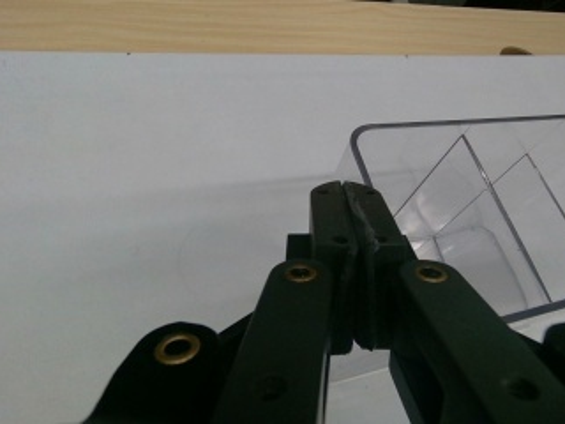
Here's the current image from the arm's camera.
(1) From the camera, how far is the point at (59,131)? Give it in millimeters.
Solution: I'd estimate 215 mm.
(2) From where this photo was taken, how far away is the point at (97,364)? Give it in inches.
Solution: Roughly 6.2 in.
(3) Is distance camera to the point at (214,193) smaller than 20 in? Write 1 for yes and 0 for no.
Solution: 1
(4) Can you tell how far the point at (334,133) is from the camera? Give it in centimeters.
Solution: 24.2 cm.
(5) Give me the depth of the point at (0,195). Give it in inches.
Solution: The depth is 7.6 in.
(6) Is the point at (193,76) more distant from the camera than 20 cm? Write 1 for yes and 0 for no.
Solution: 1
